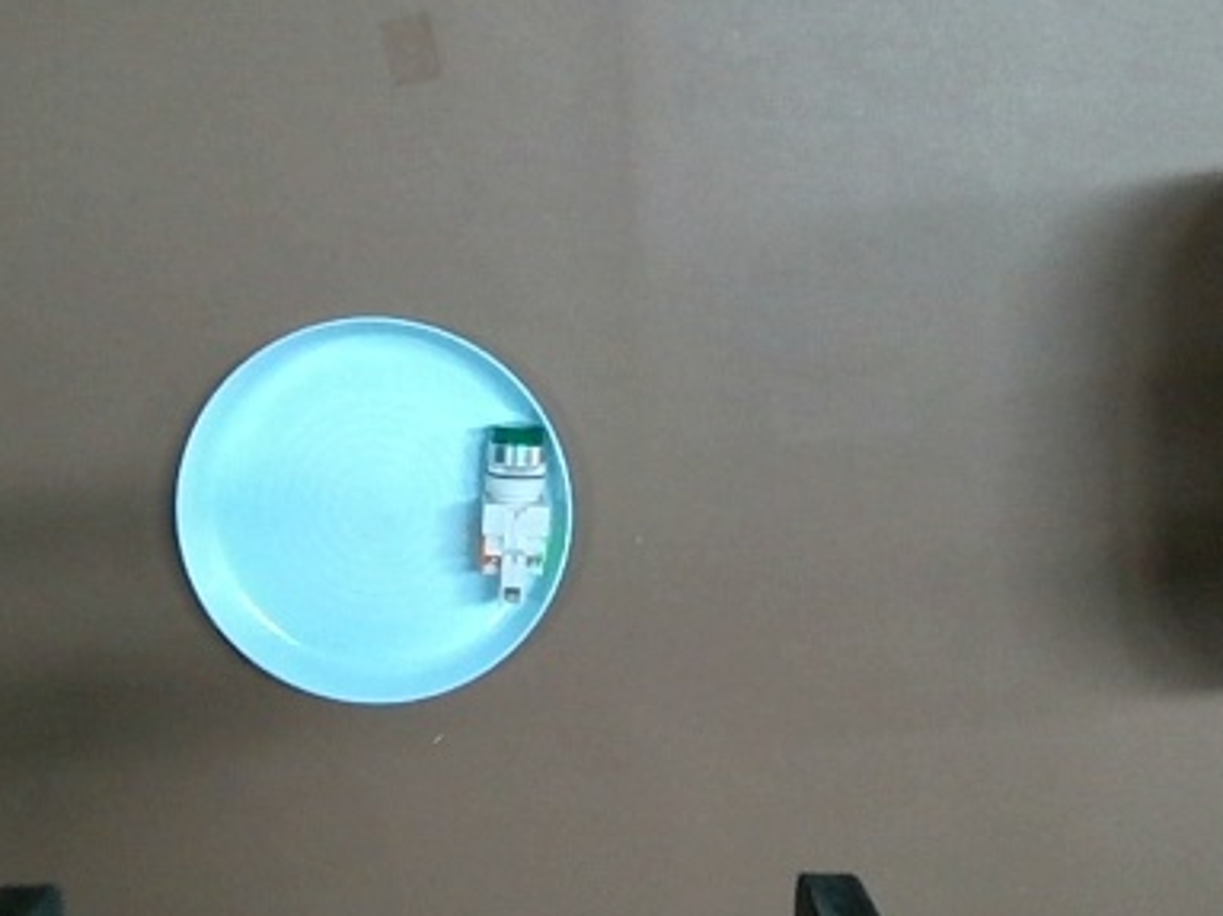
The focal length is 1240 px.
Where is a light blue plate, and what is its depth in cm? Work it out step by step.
Position in the image: (330, 473)
Edges: (235, 371), (513, 648)
Apparent size = √((513 - 235)² + (648 - 371)²) = 392 px
Physical size ≈ 18.5 cm
Distance = focal length × physical size / apparent size = 1240 × 18.5 / 392 = 58.5 cm
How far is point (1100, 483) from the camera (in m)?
0.60
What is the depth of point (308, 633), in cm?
59.9
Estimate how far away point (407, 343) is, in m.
0.58
